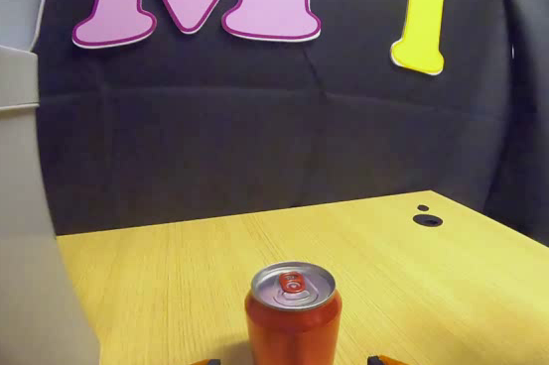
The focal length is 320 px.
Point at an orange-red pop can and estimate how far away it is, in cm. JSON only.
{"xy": [294, 333], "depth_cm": 19.0}
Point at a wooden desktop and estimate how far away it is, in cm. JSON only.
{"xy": [454, 299], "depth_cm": 36.0}
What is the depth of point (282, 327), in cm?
19.0
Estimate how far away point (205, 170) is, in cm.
49.3
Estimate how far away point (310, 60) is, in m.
0.44
